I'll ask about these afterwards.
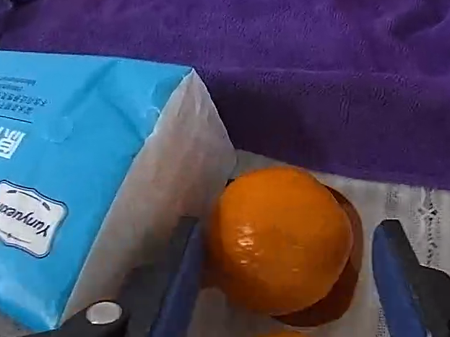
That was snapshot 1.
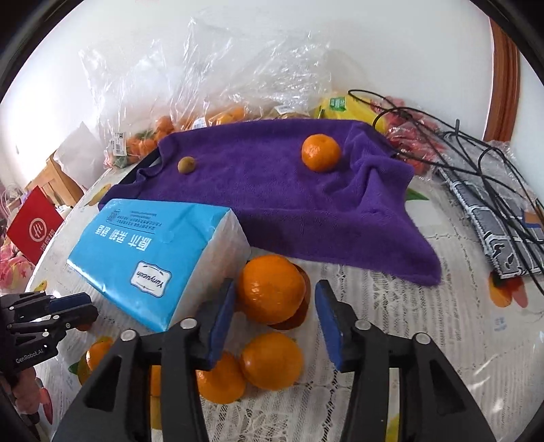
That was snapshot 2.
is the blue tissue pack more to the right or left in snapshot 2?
left
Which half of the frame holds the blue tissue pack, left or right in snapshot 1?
left
